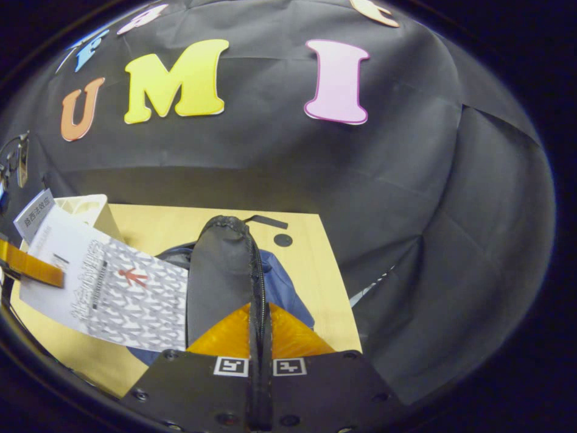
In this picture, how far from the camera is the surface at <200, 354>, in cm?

6.0 cm

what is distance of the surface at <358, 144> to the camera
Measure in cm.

50.9 cm

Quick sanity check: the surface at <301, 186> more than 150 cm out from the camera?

no

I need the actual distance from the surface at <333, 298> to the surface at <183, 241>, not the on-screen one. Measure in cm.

44.7 cm

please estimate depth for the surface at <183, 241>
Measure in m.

0.526 m

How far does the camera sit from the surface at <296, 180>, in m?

0.604 m

